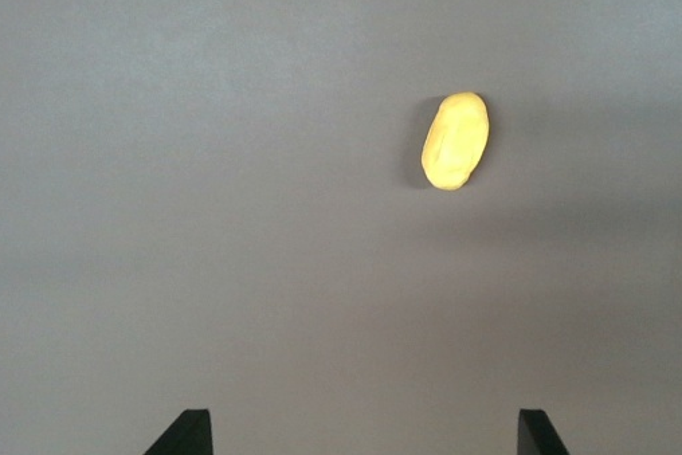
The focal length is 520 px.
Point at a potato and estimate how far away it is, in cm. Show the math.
Pixel: (458, 130)
Opposite edges: (440, 188), (472, 93)
Size in pixels = sqrt((472 - 440)^2 + (188 - 93)^2) = 100 px
Physical size ≈ 9.3 cm
Depth = focal length * physical size / size in pixels = 520 * 9.3 / 100 = 48.4 cm
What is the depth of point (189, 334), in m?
0.60
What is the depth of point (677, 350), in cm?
59.3
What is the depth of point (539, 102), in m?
0.52
